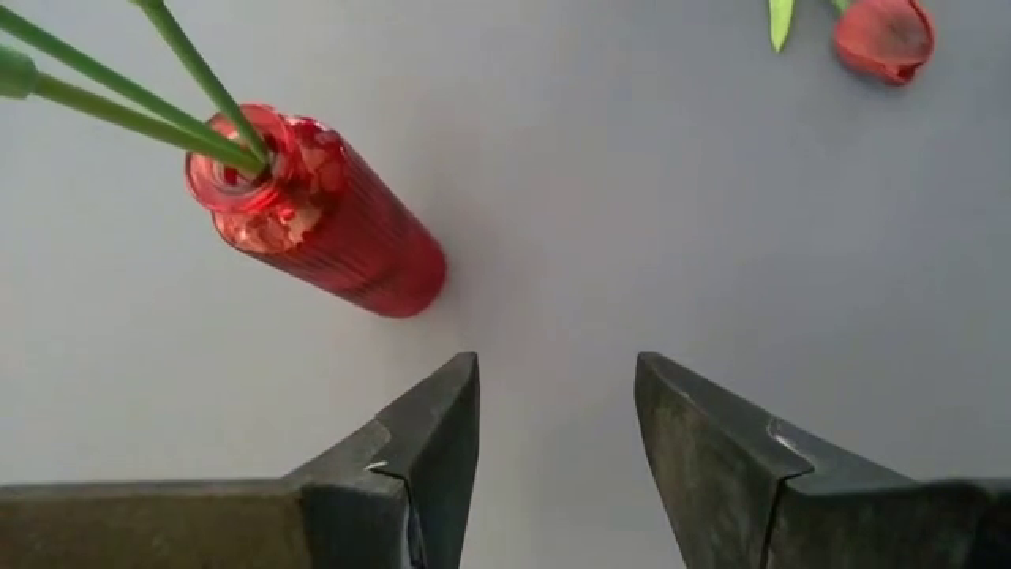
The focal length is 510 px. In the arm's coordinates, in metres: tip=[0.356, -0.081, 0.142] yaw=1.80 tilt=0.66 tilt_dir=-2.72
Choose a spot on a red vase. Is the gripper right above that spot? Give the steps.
Red vase: pixel (313, 218)
Where the gripper would land: (578, 417)
Error right in the picture: about -0.078 m
Error up in the picture: about 0.056 m
Picture right, in the arm's axes = (cos(yaw), sin(yaw)) = (cos(1.80), sin(1.80)) = (-0.227, 0.974)
Picture up, in the arm's axes = (-sin(yaw), cos(yaw)) = (-0.974, -0.227)
Move = error right * picture right + error up * picture up = -0.078 * (-0.227, 0.974) + 0.056 * (-0.974, -0.227) = (-0.037, -0.089) m
Target = tip + move = (0.356, -0.081) + (-0.037, -0.089) = (0.319, -0.170) m
Length of the move = sqrt((-0.037)^2 + (-0.089)^2) = 0.096 m
Lined up (within 0.02 m)? 0.096 >= 0.02, so no
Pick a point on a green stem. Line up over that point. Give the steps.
Green stem: pixel (229, 111)
Where the gripper would land: (578, 417)
Error right in the picture: about -0.091 m
Error up in the picture: about 0.078 m
Picture right, in the arm's axes = (cos(yaw), sin(yaw)) = (cos(1.80), sin(1.80)) = (-0.227, 0.974)
Picture up, in the arm's axes = (-sin(yaw), cos(yaw)) = (-0.974, -0.227)
Move = error right * picture right + error up * picture up = -0.091 * (-0.227, 0.974) + 0.078 * (-0.974, -0.227) = (-0.055, -0.106) m
Target = tip + move = (0.356, -0.081) + (-0.055, -0.106) = (0.301, -0.187) m
Length of the move = sqrt((-0.055)^2 + (-0.106)^2) = 0.119 m
Lined up to begin with (within 0.02 m)? 0.119 >= 0.02, so no
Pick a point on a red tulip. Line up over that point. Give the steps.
Red tulip: pixel (882, 29)
Where the gripper would land: (578, 417)
Error right in the picture: about 0.152 m
Error up in the picture: about 0.174 m
Picture right, in the arm's axes = (cos(yaw), sin(yaw)) = (cos(1.80), sin(1.80)) = (-0.227, 0.974)
Picture up, in the arm's axes = (-sin(yaw), cos(yaw)) = (-0.974, -0.227)
Move = error right * picture right + error up * picture up = 0.152 * (-0.227, 0.974) + 0.174 * (-0.974, -0.227) = (-0.204, 0.109) m
Target = tip + move = (0.356, -0.081) + (-0.204, 0.109) = (0.152, 0.028) m
Length of the move = sqrt((-0.204)^2 + 0.109^2) = 0.231 m
Lined up to begin with (within 0.02 m)? 0.231 >= 0.02, so no
